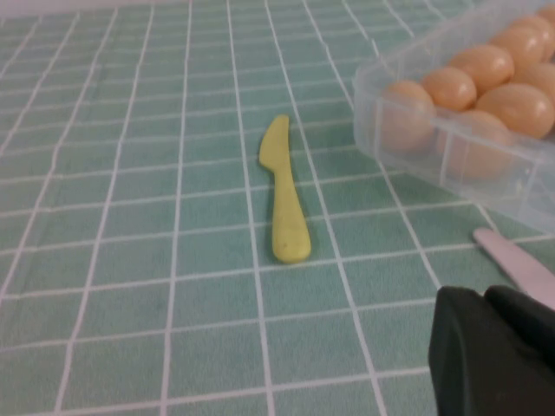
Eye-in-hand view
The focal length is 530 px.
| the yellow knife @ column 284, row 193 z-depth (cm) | 34.3 |
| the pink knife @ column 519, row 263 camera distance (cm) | 28.4 |
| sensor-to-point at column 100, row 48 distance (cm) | 58.9 |
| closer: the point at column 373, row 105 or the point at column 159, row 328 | point at column 159, row 328 |
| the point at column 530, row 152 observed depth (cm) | 26.8 |
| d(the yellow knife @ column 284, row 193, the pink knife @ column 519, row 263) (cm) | 14.4 |
